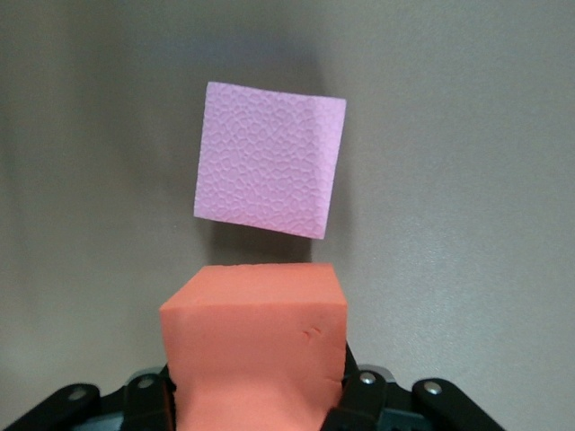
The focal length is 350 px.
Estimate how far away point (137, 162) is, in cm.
22.3
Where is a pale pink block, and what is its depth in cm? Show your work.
Position in the image: (270, 143)
Endpoints: (259, 227), (277, 92)
Apparent size = sqrt((277 - 259)^2 + (227 - 92)^2) = 136 px
True size ≈ 5.8 cm
Distance from the camera = focal length * true size / apparent size = 350 * 5.8 / 136 = 14.9 cm
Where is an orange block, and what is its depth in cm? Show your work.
Position in the image: (254, 332)
Endpoints: (165, 347), (344, 347)
Apparent size = 344 - 165 = 179 px
True size ≈ 5.9 cm
Distance from the camera = focal length * true size / apparent size = 350 * 5.9 / 179 = 11.5 cm
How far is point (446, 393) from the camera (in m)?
0.102
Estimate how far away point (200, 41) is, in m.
0.207
